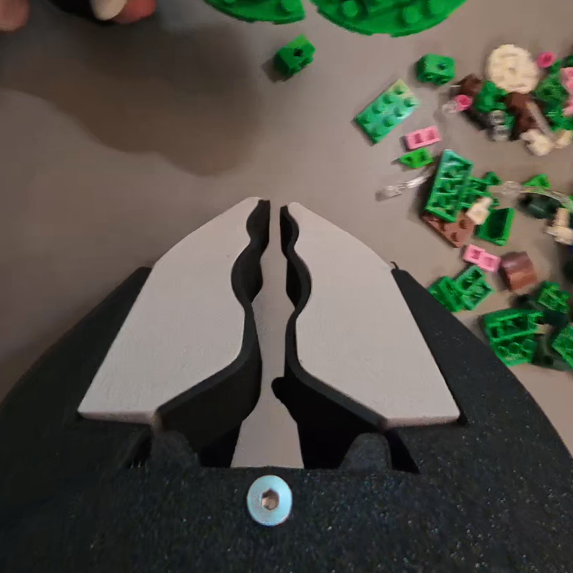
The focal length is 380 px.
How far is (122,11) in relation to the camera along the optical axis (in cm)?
11.7

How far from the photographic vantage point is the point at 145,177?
15.2 cm

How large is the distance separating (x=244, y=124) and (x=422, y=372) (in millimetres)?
131

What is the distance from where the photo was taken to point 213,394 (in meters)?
0.069

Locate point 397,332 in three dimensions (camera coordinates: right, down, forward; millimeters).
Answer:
(22, 8, 81)

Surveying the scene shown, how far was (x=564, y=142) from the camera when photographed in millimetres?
200

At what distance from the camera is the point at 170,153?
154 mm

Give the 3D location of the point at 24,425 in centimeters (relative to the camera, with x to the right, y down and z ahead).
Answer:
(-4.2, 2.1, 6.3)

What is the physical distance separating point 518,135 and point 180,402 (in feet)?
0.697

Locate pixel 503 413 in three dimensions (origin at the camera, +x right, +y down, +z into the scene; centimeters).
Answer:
(3.6, 2.0, 6.9)

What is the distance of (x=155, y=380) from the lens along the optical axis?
70 millimetres

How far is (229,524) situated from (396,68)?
0.198 metres

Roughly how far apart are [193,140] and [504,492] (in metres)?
0.151

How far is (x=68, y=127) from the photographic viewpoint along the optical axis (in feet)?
0.472

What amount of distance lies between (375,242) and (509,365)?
0.088 metres

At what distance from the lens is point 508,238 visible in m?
0.199

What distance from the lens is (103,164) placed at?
148 mm
